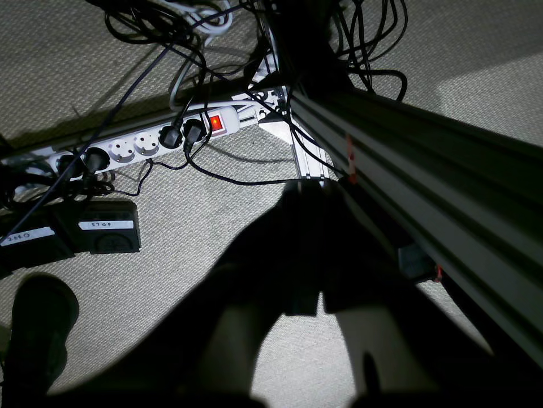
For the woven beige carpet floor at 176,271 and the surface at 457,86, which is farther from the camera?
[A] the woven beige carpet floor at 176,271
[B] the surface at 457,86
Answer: [A]
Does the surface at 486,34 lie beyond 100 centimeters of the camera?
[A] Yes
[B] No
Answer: [B]
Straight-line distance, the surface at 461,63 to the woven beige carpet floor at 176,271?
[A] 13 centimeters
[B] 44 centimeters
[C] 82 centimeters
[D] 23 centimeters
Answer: [C]
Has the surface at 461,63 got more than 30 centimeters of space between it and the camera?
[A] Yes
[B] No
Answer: [A]
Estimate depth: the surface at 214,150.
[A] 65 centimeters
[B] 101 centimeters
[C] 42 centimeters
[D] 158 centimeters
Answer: [A]
